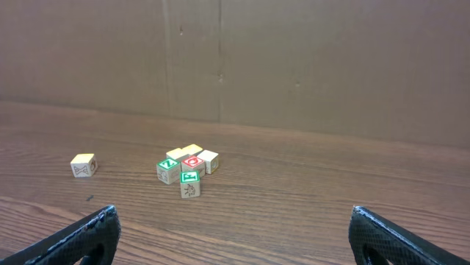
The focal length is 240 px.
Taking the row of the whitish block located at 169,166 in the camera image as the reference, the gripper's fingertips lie below it.
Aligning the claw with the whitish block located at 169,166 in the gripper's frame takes 11.0 cm left and 15.1 cm down.
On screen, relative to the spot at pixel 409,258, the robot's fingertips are higher.
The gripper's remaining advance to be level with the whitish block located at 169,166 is 27.1 cm.
